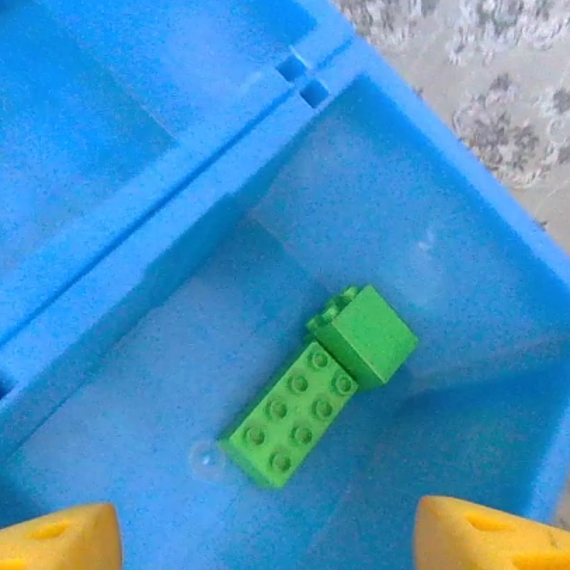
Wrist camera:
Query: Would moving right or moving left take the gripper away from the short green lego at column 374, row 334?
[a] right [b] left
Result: [b]
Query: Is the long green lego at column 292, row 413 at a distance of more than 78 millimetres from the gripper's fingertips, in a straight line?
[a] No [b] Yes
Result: [b]
